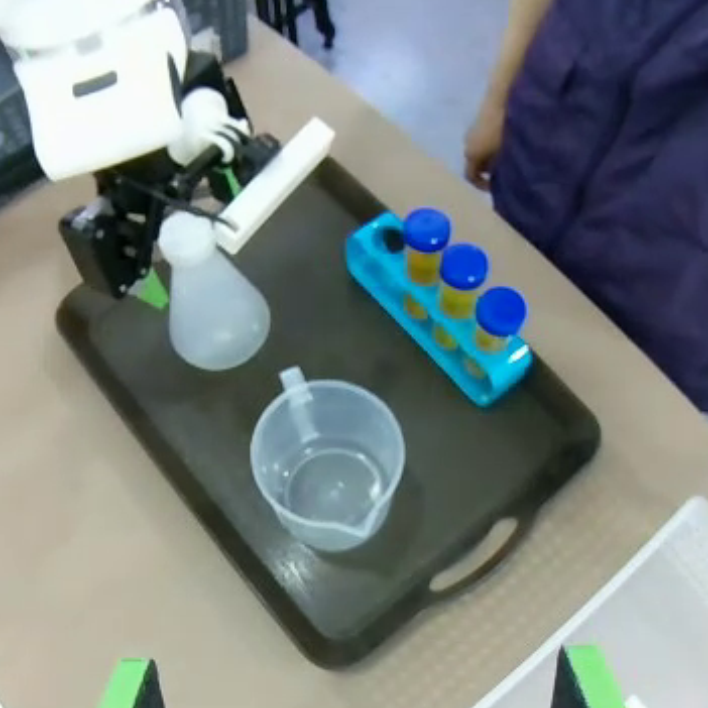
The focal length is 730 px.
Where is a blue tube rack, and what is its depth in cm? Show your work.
Location: (376, 267)
Opposite edges: (357, 231), (511, 385)
Size in pixels = √((511 − 357)² + (385 − 231)²) = 218 px
Real size ≈ 17.2 cm
Distance = focal length × real size ÷ size in pixels = 730 × 17.2 ÷ 218 = 57.6 cm
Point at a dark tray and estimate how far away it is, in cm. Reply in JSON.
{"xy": [483, 466], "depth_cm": 56.4}
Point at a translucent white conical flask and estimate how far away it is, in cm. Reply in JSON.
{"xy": [218, 315], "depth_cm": 53.4}
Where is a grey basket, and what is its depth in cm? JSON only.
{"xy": [214, 5], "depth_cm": 61.6}
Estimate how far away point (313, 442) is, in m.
0.526
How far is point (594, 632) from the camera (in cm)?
52.4
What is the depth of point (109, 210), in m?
0.375
